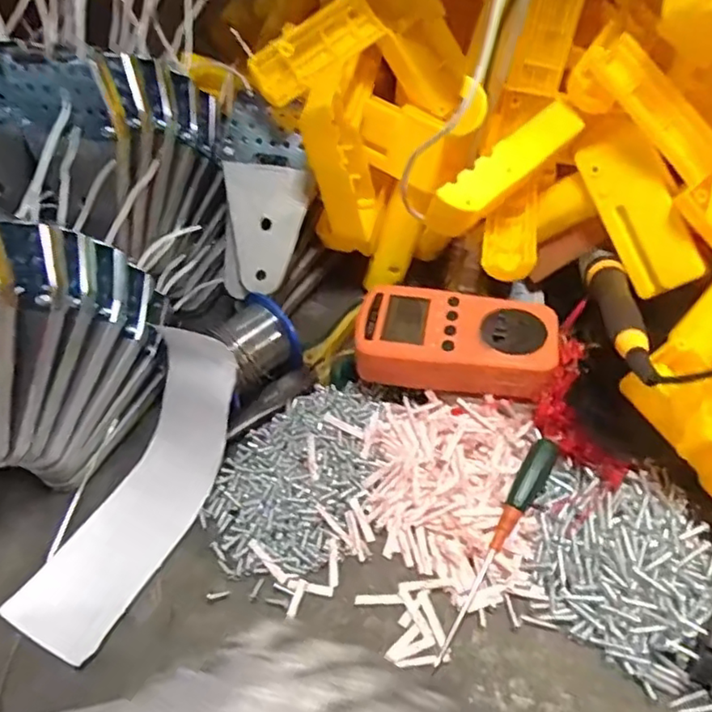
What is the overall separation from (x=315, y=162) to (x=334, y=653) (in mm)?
289

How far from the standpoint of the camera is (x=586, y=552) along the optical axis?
0.35 metres

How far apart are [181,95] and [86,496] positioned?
10.56 inches

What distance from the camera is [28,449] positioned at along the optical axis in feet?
1.16

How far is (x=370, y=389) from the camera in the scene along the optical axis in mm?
440

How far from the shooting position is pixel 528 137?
396mm

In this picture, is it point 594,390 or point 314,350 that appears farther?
point 314,350

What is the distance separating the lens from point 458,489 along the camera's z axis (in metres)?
0.38

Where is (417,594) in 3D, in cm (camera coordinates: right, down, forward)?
(3.5, 13.5, 35.4)

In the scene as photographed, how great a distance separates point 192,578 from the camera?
0.36m

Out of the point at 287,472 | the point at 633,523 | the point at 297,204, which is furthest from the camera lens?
the point at 297,204

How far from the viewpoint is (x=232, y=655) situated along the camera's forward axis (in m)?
0.26

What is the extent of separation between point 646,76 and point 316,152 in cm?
21.0

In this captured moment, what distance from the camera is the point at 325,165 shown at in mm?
407

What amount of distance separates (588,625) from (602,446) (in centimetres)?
9.9

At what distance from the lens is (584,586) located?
1.136 feet

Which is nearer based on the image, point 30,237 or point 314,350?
point 30,237

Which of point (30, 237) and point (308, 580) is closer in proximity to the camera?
point (30, 237)

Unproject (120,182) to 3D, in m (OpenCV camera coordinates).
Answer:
(-0.143, -0.105, 0.379)

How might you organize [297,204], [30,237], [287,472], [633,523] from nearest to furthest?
[30,237] < [633,523] < [287,472] < [297,204]

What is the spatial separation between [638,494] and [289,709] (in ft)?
0.77

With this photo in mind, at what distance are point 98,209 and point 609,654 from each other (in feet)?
1.27

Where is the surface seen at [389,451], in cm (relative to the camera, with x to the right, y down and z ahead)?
(2.1, 5.9, 39.1)
